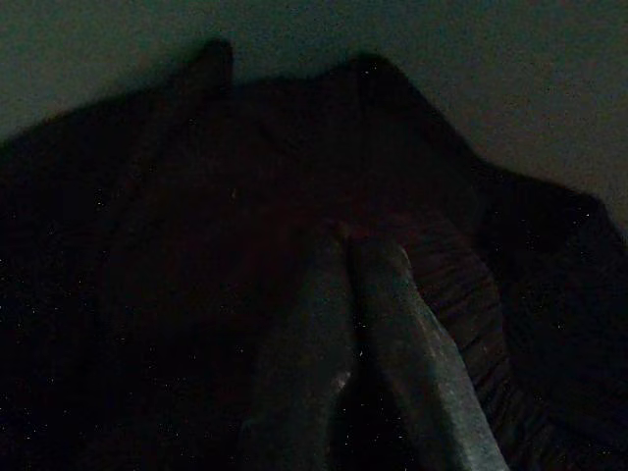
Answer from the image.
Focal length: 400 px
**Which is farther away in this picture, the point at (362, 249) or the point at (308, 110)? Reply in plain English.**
The point at (308, 110) is the more distant one.

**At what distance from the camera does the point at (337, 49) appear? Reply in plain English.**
About 18.2 cm from the camera.

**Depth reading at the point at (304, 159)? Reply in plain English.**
Roughly 16.2 cm from the viewpoint.

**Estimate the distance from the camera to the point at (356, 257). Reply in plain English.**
I'd estimate 7.6 cm.

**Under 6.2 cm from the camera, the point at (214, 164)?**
Nope

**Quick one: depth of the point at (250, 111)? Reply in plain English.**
About 17.4 cm from the camera.

